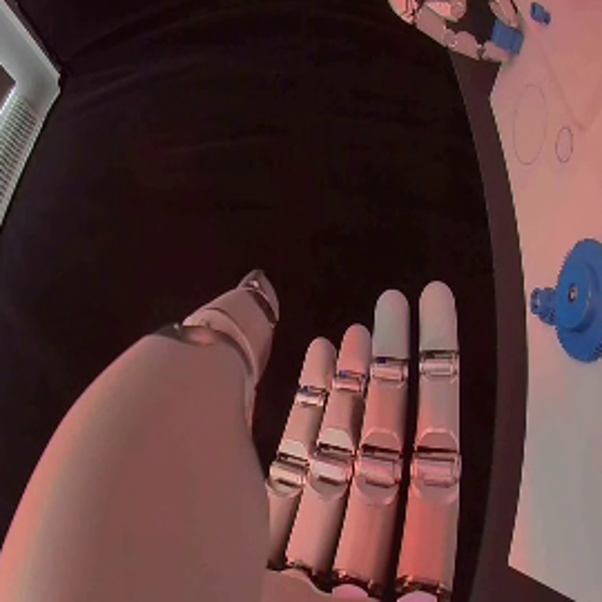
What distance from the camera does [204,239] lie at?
64.4 cm

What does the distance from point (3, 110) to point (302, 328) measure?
5.644 feet

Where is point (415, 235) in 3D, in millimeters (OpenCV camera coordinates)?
(241, -115, 629)

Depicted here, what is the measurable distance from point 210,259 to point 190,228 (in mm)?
96

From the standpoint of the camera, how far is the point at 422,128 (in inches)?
28.44

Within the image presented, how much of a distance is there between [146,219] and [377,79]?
2.237 ft

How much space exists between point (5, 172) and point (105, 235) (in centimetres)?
93.3

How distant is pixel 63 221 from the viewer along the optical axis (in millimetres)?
767

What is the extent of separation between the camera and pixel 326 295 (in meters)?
0.57

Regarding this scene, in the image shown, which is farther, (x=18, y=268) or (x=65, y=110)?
(x=65, y=110)

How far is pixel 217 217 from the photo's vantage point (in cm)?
65.9

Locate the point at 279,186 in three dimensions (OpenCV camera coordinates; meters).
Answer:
(-0.040, -0.202, 0.661)

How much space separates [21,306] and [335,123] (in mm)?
1007

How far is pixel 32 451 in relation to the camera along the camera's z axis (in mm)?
519

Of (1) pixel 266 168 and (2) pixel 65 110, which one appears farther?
(2) pixel 65 110

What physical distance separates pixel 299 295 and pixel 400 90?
1.889 feet

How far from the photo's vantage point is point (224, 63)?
884 mm

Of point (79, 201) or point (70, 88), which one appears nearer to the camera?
point (79, 201)

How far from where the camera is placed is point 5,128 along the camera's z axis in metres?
0.96

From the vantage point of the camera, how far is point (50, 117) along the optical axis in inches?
42.64

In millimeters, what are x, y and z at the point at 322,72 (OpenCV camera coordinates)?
(83, -511, 793)
